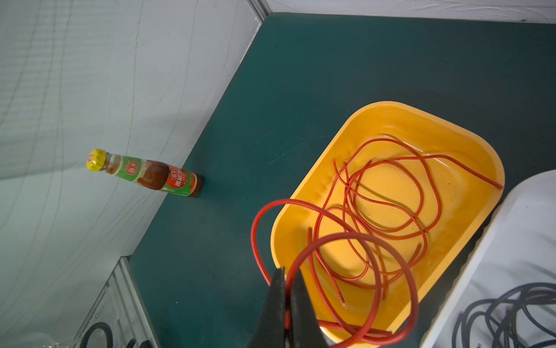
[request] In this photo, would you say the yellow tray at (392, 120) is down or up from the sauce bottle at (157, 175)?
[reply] up
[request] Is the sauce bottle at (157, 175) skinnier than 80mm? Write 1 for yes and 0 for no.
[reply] 1
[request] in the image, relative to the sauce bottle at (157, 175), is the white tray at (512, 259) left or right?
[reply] right
